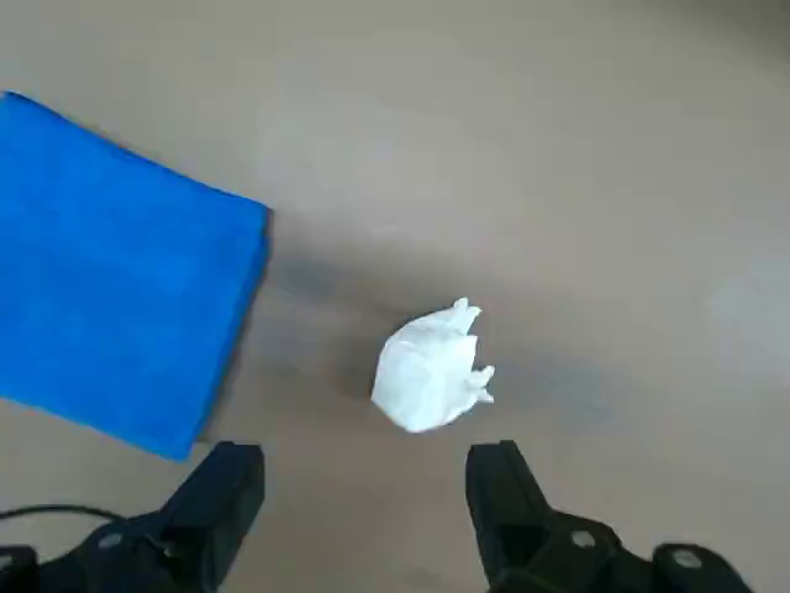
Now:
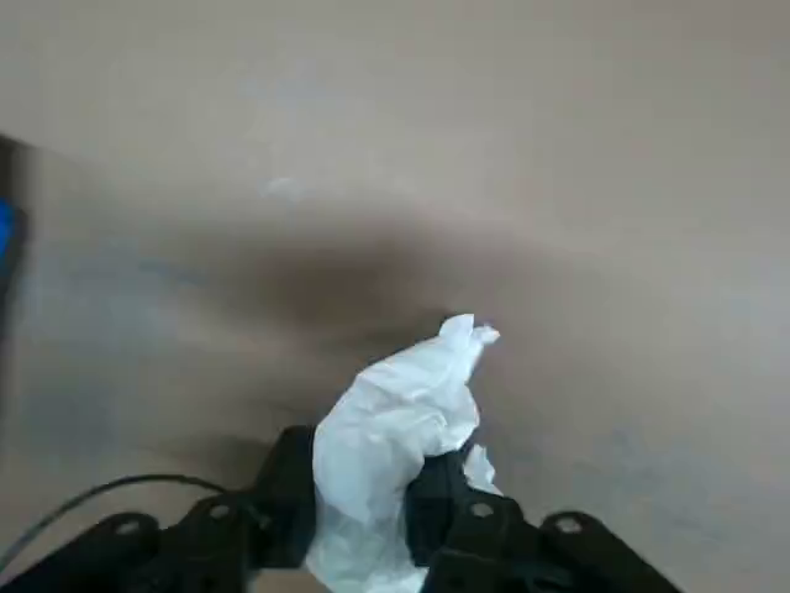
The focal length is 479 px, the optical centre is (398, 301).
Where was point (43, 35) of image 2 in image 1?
[287, 163]
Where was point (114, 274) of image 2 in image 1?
[309, 269]
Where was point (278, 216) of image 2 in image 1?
[385, 243]
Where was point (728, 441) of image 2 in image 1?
[609, 360]
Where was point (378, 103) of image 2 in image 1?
[433, 191]
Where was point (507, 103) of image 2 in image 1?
[494, 191]
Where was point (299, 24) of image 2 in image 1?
[398, 156]
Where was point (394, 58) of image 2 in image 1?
[441, 171]
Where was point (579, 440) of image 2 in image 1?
[530, 356]
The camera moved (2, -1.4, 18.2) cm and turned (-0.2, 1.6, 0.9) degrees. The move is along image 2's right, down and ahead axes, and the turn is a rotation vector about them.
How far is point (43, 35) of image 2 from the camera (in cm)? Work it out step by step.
In image 1: (287, 163)
Lens distortion: small
Corrected for the turn = (287, 163) rotated by (0.2, -1.6, -0.9) degrees = (270, 162)
Shift in x = 270 − 43 = 227 px
Pixels from centre = 270 − 398 = -128 px
Depth = (focal length × move right − pixels from centre × move ahead) / shift = (479 × 2 − (-128) × 18.2) / 227 = (958 − (-2329.6)) / 227 = 3287.6 / 227 = 14.5 cm
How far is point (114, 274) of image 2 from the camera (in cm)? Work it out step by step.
In image 1: (309, 269)
Lens distortion: small
Corrected for the turn = (309, 269) rotated by (0.2, -1.6, -0.9) degrees = (295, 269)
Shift in x = 295 − 114 = 181 px
Pixels from centre = 295 − 398 = -103 px
Depth = (focal length × move right − pixels from centre × move ahead) / shift = (479 × 2 − (-103) × 18.2) / 181 = (958 − (-1874.6)) / 181 = 2832.6 / 181 = 15.6 cm
